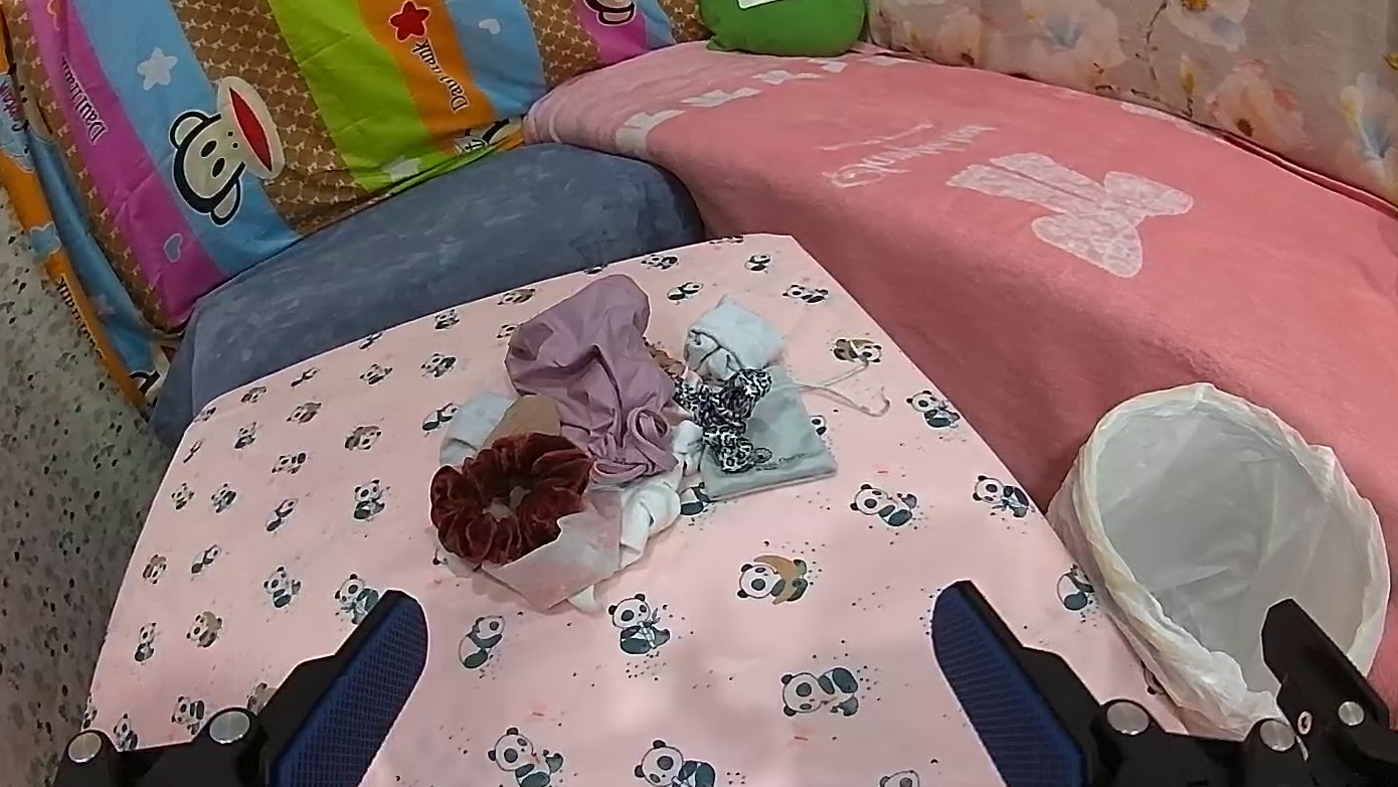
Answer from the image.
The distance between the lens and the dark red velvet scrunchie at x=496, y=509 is 306 millimetres.
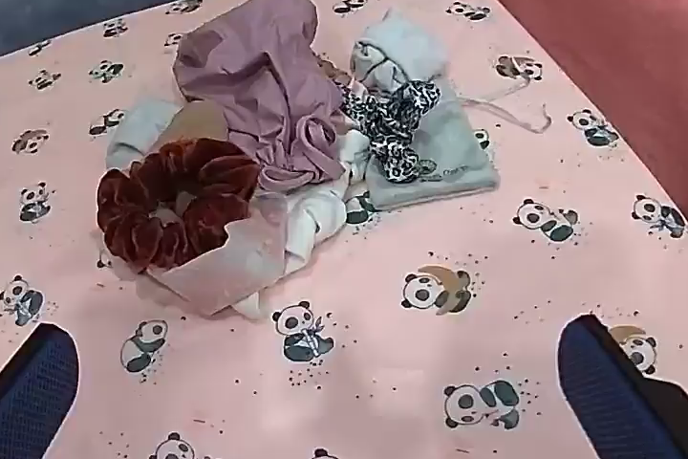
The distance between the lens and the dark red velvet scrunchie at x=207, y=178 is 299 millimetres.
